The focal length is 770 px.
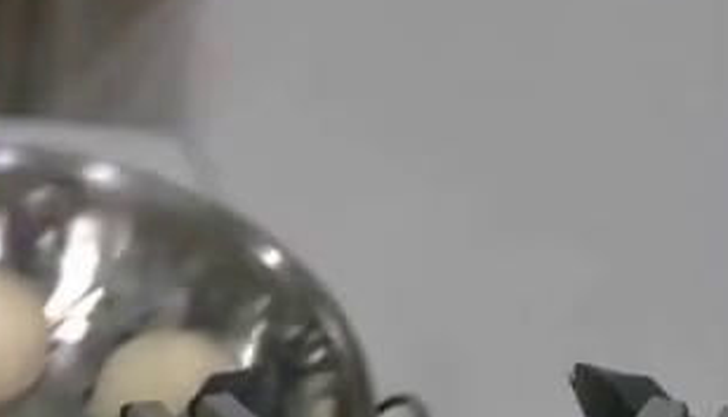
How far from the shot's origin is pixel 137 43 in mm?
1082

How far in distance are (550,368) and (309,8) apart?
16.40 inches

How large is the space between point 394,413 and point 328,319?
22.9 cm

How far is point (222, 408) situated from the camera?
174mm

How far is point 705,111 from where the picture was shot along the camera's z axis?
0.411 metres

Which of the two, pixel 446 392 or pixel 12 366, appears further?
pixel 446 392

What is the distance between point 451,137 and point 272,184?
25.6cm

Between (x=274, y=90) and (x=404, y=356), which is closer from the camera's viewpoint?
(x=404, y=356)

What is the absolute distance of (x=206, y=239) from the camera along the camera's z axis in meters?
0.442

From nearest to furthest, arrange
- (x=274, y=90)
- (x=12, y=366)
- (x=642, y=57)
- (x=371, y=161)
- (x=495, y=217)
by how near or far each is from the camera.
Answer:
(x=12, y=366) < (x=642, y=57) < (x=495, y=217) < (x=371, y=161) < (x=274, y=90)

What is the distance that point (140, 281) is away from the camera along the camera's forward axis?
445 mm

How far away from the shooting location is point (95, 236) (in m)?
0.448

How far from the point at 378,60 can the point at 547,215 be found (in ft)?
0.735

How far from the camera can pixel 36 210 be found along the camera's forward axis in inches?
17.35

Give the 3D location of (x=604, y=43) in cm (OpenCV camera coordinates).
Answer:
(14.7, -10.1, 46.5)

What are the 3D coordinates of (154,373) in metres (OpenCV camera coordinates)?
(-0.101, 0.079, 0.376)

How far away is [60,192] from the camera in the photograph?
17.42 inches

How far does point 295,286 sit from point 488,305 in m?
0.167

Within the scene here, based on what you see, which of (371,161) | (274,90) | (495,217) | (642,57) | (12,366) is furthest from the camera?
(274,90)

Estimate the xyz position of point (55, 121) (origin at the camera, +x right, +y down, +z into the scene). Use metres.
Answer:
(-0.532, -0.151, 1.347)

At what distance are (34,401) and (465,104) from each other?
13.33 inches

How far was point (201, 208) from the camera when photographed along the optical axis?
17.77 inches

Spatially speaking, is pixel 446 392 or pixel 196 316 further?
pixel 446 392
